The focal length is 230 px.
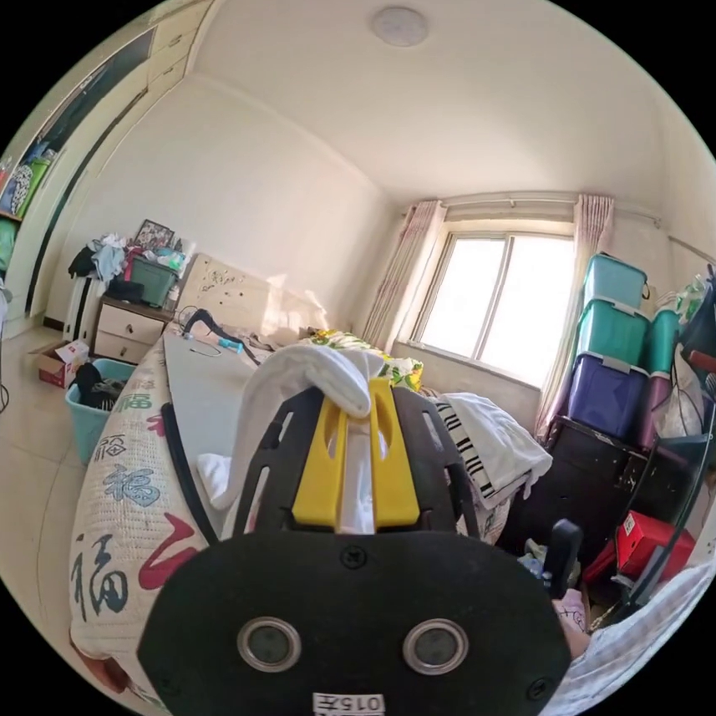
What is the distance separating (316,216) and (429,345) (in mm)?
2400

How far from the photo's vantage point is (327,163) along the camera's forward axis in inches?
111.80

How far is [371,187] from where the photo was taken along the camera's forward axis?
3395mm

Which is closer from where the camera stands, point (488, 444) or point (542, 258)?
point (488, 444)

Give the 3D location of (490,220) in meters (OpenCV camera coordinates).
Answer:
(1.775, -1.893, 2.581)

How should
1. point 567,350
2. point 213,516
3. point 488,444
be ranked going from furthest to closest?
point 567,350 > point 488,444 > point 213,516

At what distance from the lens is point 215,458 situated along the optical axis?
41.1 centimetres

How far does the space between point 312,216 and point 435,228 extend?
1.778m

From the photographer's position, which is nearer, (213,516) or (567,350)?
(213,516)

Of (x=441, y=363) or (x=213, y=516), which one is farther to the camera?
(x=441, y=363)

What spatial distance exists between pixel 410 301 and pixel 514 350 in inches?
57.35

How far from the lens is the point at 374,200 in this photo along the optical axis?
3.496 meters

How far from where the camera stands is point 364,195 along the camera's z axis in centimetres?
335.5

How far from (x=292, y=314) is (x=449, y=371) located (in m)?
2.160

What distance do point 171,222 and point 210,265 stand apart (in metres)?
0.736

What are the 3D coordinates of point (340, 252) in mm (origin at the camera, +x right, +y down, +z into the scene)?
(-268, -1613, 3396)

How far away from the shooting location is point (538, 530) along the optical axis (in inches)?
32.67

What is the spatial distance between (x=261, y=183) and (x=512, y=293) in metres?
3.393

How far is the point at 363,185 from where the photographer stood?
10.788 feet

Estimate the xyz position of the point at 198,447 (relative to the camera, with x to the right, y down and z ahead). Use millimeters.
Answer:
(-351, 191, 419)

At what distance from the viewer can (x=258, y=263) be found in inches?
106.52

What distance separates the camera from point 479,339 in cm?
251.5

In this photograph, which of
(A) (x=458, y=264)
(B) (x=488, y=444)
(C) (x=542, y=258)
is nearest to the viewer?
(B) (x=488, y=444)
